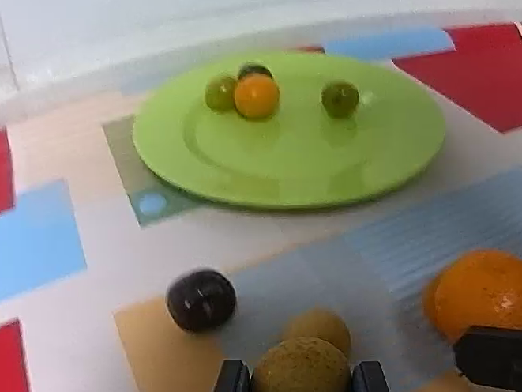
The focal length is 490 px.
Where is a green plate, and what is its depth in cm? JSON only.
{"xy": [303, 156], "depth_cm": 31.8}
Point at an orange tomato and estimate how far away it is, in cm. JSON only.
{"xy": [255, 92], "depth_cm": 33.5}
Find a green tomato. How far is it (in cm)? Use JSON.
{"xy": [338, 99], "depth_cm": 34.1}
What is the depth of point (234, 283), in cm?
24.1
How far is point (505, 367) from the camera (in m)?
0.128
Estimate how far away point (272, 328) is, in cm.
22.1
